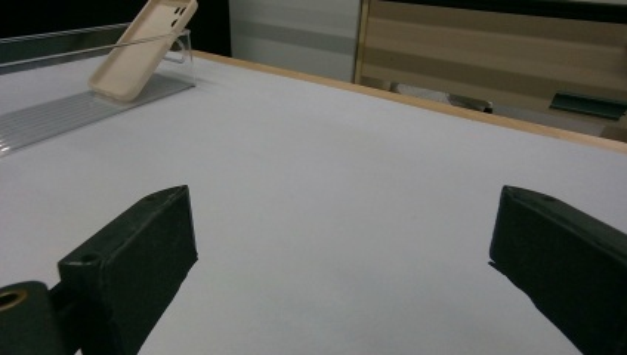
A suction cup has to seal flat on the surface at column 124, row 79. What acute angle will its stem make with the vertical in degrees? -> 37
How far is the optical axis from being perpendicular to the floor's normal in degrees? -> 35
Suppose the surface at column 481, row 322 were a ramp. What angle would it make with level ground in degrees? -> 0
